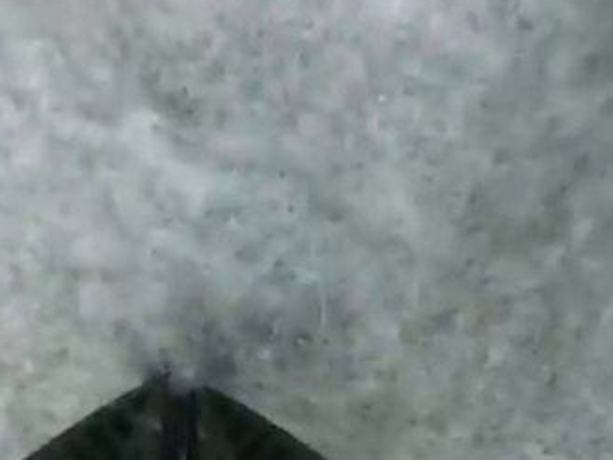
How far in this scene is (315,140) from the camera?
0.11 meters

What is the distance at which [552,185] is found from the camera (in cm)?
11.7

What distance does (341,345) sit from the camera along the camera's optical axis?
118 millimetres

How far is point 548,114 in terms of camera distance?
11.4 cm

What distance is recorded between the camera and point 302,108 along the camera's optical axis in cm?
11.0

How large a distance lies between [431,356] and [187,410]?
0.04m

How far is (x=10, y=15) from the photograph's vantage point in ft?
0.33

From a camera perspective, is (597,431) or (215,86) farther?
(597,431)

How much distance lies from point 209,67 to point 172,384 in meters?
0.04

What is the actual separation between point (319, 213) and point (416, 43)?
0.98 inches

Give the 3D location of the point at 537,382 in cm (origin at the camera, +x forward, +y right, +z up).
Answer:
(12.4, 3.4, -2.2)

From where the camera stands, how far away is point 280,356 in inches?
4.61

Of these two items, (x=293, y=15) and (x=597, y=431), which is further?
(x=597, y=431)

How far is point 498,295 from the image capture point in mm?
120

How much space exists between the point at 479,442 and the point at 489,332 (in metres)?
0.02

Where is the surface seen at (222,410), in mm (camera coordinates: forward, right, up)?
(114, -12, -25)

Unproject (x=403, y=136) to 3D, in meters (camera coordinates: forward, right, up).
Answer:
(0.112, 0.013, 0.012)

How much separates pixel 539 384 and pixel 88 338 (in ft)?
0.21

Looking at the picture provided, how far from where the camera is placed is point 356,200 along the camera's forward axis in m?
0.11
